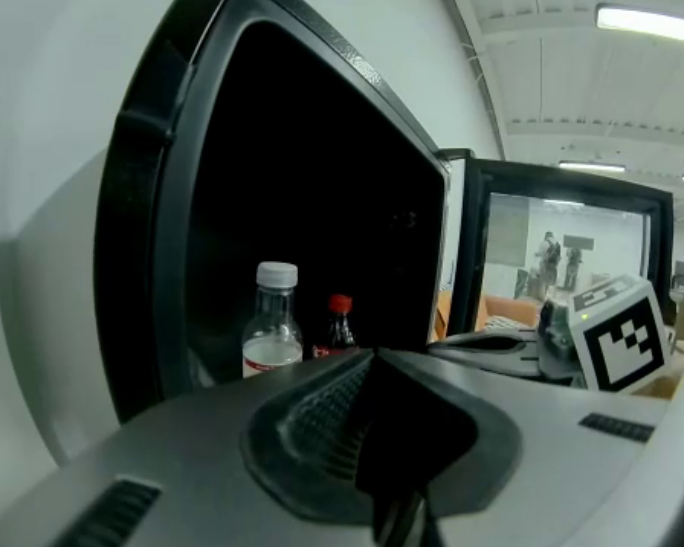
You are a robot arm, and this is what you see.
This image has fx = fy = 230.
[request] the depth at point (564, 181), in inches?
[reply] 9.0 in
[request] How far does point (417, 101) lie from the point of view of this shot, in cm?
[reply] 86.3 cm
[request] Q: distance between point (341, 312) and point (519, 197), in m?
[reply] 0.314 m
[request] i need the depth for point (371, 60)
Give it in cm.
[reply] 58.9 cm
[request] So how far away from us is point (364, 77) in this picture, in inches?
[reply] 5.3 in
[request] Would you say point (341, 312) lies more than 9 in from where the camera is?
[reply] Yes
